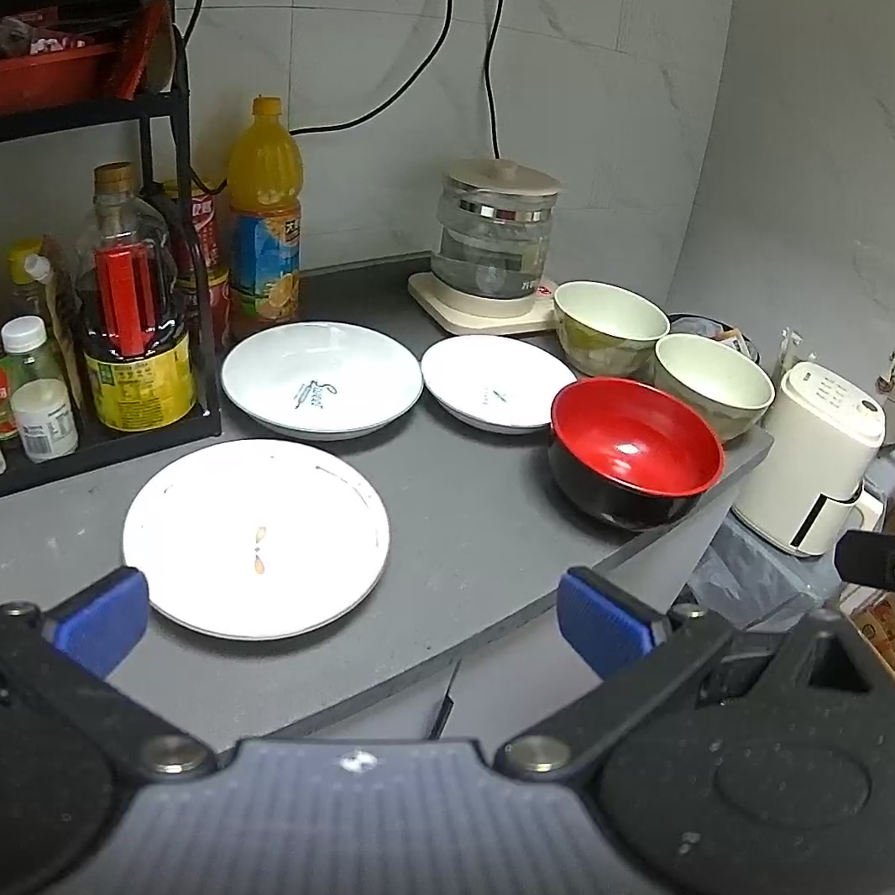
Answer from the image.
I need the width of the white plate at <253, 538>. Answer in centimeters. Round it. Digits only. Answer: 20
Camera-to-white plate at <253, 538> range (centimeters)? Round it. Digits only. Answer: 50
